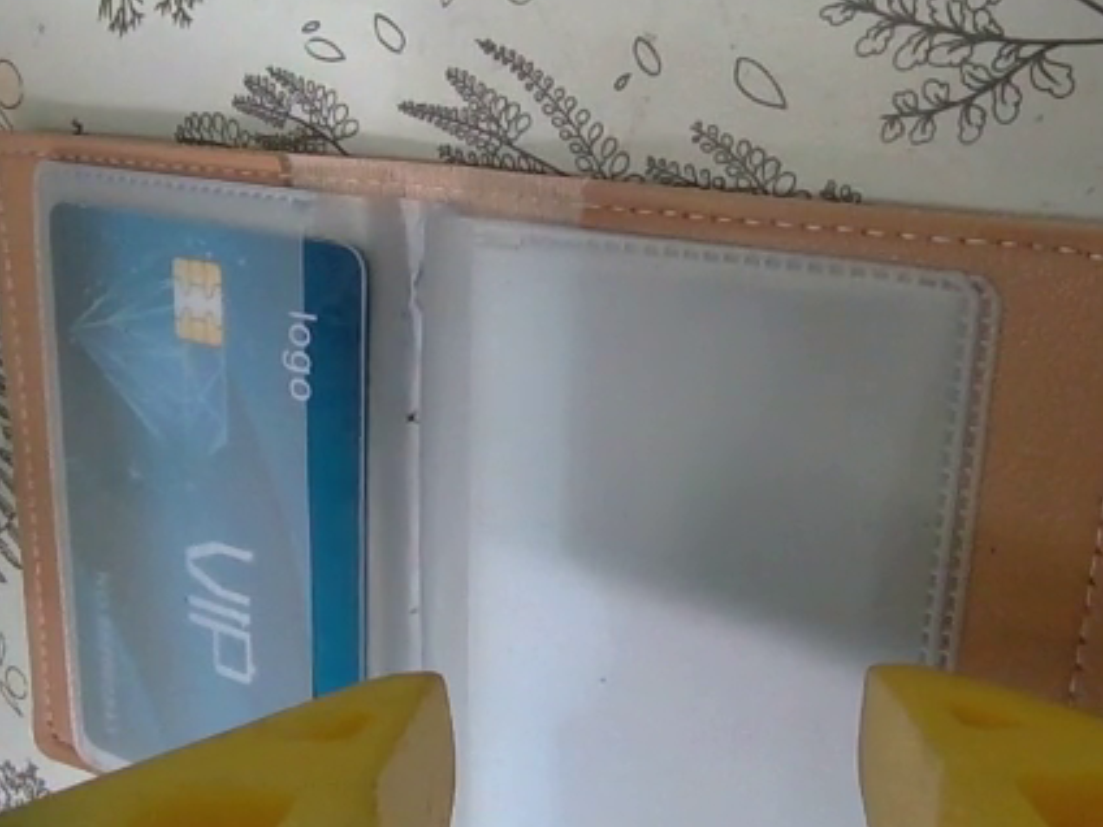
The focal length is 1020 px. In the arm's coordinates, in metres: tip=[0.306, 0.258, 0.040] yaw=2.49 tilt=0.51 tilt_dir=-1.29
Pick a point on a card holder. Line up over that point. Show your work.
Card holder: at (716, 451)
Where the gripper would land: (747, 610)
Gap right in the picture ≈ -0.004 m
Gap up in the picture ≈ 0.018 m
Picture right, in the arm's axes = (cos(yaw), sin(yaw)) = (cos(2.49), sin(2.49)) = (-0.795, 0.606)
Picture up, in the arm's axes = (-sin(yaw), cos(yaw)) = (-0.606, -0.795)
Move = gap right × picture right + gap up × picture up = -0.004 × (-0.795, 0.606) + 0.018 × (-0.606, -0.795) = (-0.008, -0.017) m
Goal = tip + move = (0.306, 0.258) + (-0.008, -0.017) = (0.298, 0.241) m
Length of the move = √((-0.008)² + (-0.017)²) = 0.019 m
Lined up already (within 0.02 m)? 0.019 < 0.02, so yes
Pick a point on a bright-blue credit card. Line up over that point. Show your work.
Bright-blue credit card: at (206, 339)
Where the gripper would land: (747, 610)
Gap right in the picture ≈ -0.071 m
Gap up in the picture ≈ 0.030 m
Picture right, in the arm's axes = (cos(yaw), sin(yaw)) = (cos(2.49), sin(2.49)) = (-0.795, 0.606)
Picture up, in the arm's axes = (-sin(yaw), cos(yaw)) = (-0.606, -0.795)
Move = gap right × picture right + gap up × picture up = -0.071 × (-0.795, 0.606) + 0.030 × (-0.606, -0.795) = (0.038, -0.067) m
Goal = tip + move = (0.306, 0.258) + (0.038, -0.067) = (0.344, 0.191) m
Length of the move = √(0.038² + (-0.067)²) = 0.077 m
Lined up already (within 0.02 m)? 0.077 ≥ 0.02, so no
